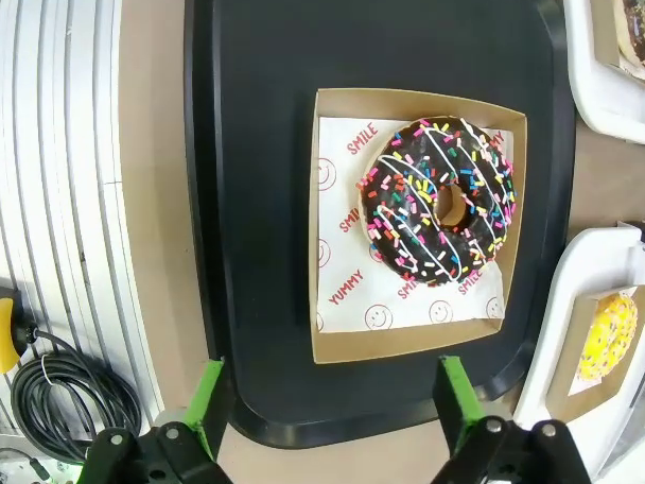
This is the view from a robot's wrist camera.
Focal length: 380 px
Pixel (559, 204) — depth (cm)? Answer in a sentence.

The estimated depth of pixel (559, 204) from the camera is 25.6 centimeters.

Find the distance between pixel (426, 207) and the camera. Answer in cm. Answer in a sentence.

Pixel (426, 207) appears at a camera distance of 18.8 centimeters.

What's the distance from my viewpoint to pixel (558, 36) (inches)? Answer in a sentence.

From the lens, pixel (558, 36) is about 8.5 inches away.

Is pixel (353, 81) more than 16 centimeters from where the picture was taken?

yes

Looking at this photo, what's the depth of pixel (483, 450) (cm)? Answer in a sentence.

Measured from the camera, pixel (483, 450) is 8.0 centimeters away.

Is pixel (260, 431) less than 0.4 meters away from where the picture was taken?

yes

